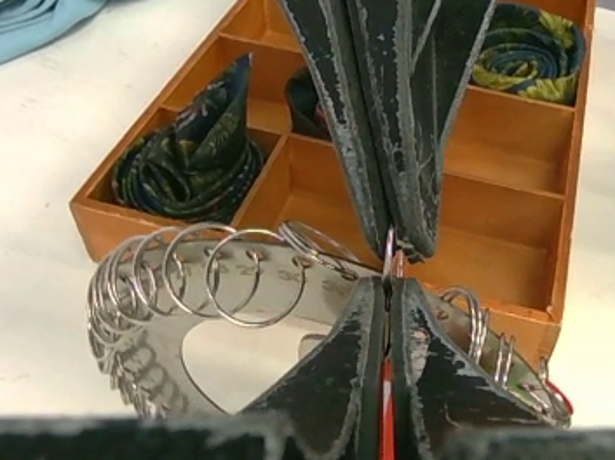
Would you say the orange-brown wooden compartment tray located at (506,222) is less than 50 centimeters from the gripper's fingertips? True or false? True
